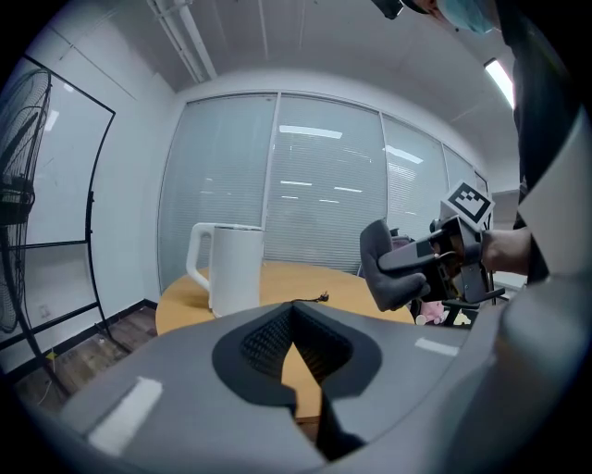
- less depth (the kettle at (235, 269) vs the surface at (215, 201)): the kettle at (235, 269)
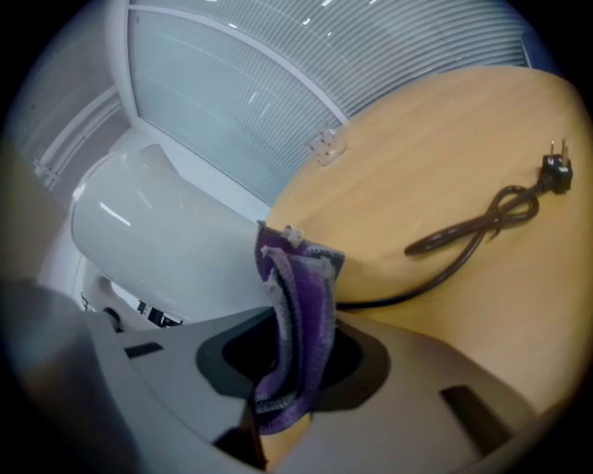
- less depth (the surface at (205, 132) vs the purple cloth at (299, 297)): the purple cloth at (299, 297)
